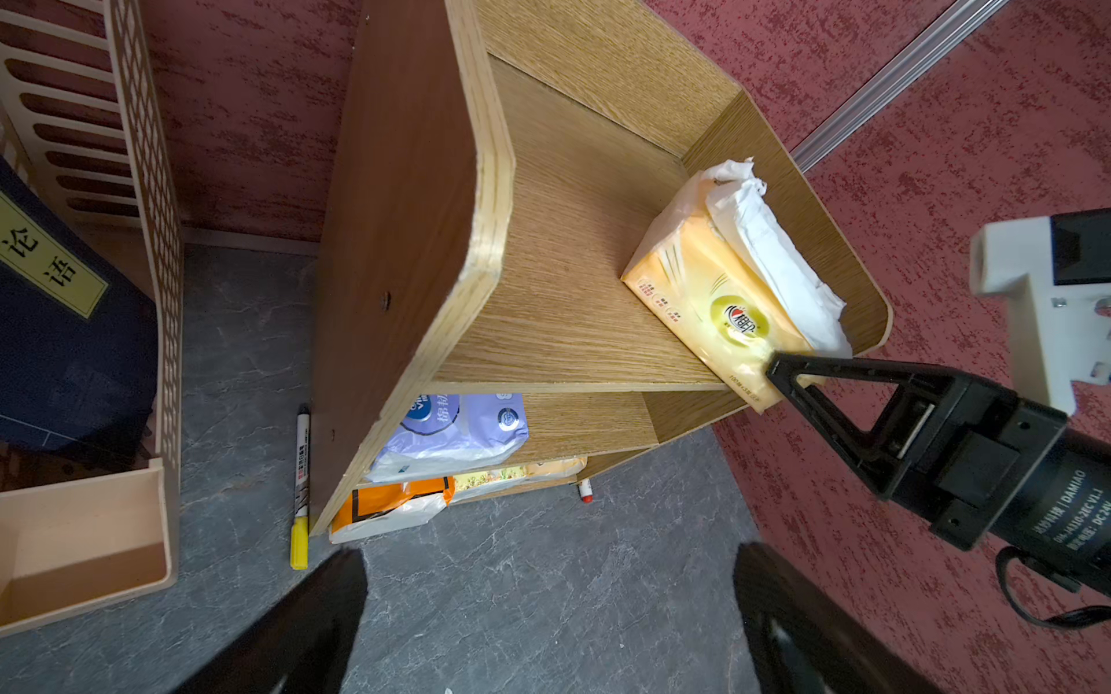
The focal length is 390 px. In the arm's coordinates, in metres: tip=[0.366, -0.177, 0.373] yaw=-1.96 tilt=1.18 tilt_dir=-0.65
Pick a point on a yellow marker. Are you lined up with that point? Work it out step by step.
Yellow marker: pixel (299, 534)
Where the gripper would land if it went straight down: (333, 627)
Error right in the image ≈ -0.049 m
Error up in the image ≈ 0.063 m
Image right, in the arm's axes = (cos(yaw), sin(yaw)) = (cos(-1.96), sin(-1.96)) = (-0.379, -0.925)
Image up, in the arm's axes = (-sin(yaw), cos(yaw)) = (0.925, -0.379)
Move = error right · image right + error up · image up = -0.049 · (-0.379, -0.925) + 0.063 · (0.925, -0.379) = (0.077, 0.021) m
New position = tip + move = (0.366, -0.177) + (0.077, 0.021) = (0.443, -0.156) m
Distance to move = √(0.077² + 0.021²) = 0.080 m
Lined up (within 0.02 m)? 0.080 ≥ 0.02, so no
